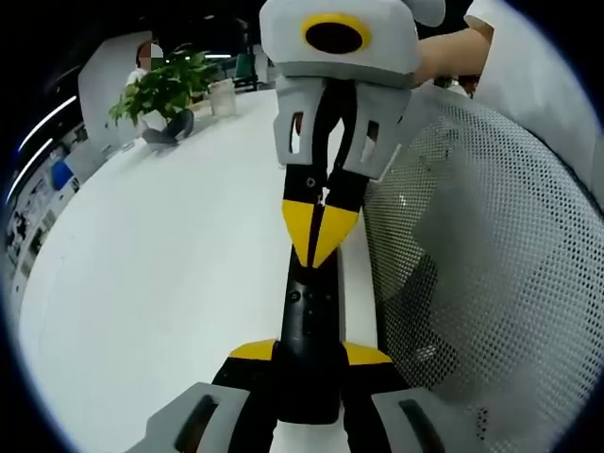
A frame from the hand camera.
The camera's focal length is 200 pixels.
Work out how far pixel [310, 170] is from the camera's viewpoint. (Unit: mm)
126 mm
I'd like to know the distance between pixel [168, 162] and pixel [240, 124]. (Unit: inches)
9.2 in
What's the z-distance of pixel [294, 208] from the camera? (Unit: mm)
138 mm
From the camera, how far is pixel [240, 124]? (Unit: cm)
47.4 cm
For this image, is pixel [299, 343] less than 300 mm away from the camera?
yep
